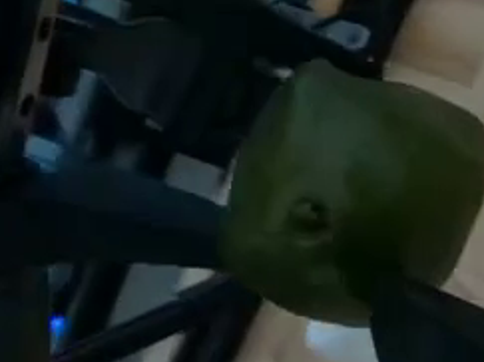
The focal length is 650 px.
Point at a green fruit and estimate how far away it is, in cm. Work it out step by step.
Location: (365, 154)
Edge pixels: (314, 317), (391, 85)
Span in the image = sqrt((391 - 314)^2 + (317 - 85)^2) = 244 px
Actual span: about 4.9 cm
Depth = focal length * actual span / span in the image = 650 * 4.9 / 244 = 13.1 cm
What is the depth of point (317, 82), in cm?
13.2
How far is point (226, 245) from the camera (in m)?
0.136
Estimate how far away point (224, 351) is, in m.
0.535
